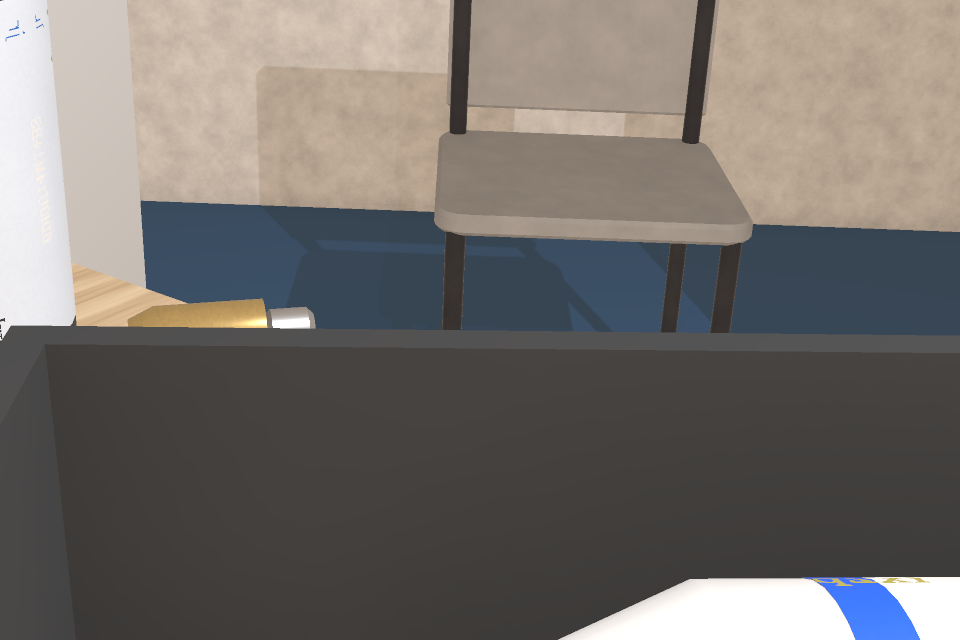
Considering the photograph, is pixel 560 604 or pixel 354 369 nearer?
pixel 354 369

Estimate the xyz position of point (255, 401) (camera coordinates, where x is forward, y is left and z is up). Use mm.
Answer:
(206, 36, -13)

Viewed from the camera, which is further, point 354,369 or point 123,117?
point 123,117

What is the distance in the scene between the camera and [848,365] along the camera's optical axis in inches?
8.31

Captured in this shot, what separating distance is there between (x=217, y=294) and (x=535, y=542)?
2437 mm

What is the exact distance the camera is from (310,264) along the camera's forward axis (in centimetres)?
276.3

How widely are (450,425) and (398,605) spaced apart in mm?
37

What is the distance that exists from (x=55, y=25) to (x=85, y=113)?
0.088 metres

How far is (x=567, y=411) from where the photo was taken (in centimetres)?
21.1

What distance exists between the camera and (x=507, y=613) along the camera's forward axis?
8.94 inches

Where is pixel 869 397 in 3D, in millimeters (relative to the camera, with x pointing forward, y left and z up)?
(214, -65, -13)

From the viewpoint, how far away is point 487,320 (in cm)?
253.9

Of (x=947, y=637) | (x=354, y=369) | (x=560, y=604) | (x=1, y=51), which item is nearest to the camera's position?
(x=947, y=637)

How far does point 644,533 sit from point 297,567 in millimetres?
60

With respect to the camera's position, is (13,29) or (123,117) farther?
(123,117)

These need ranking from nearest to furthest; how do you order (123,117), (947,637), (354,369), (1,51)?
(947,637) → (354,369) → (1,51) → (123,117)

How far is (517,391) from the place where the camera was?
0.685ft

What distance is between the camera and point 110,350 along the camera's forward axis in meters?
0.201

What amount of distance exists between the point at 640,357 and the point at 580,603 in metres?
0.049

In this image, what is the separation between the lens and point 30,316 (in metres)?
0.275

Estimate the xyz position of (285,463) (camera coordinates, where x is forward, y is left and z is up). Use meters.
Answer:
(0.211, 0.032, -0.024)

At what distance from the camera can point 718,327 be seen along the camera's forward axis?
181.0cm

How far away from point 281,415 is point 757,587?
79 millimetres
